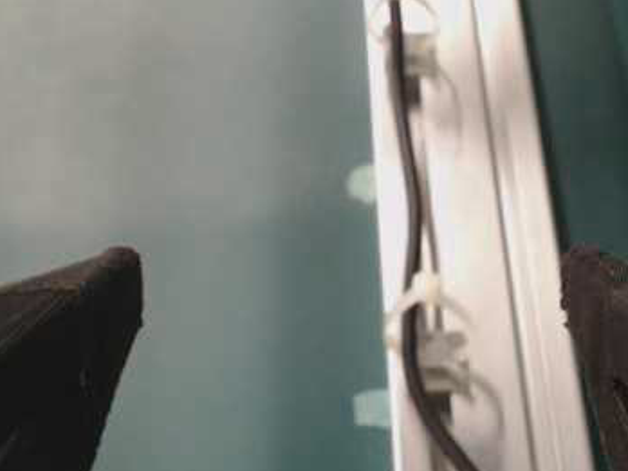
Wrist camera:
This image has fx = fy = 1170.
What's the as-the-crow-flies distance from the surface at (235, 457) to the surface at (58, 80)? Tell me briefly.

The distance of the surface at (235, 457) from the surface at (58, 80) is about 18.1 centimetres.

What is the distance between the camera and the surface at (58, 80)? Tell me briefly.

The camera sees the surface at (58, 80) at a depth of 47.4 centimetres.

From the camera, how far is the surface at (235, 457)? Tell me briefly.

Relative to the camera, the surface at (235, 457) sits at a depth of 38.1 centimetres.

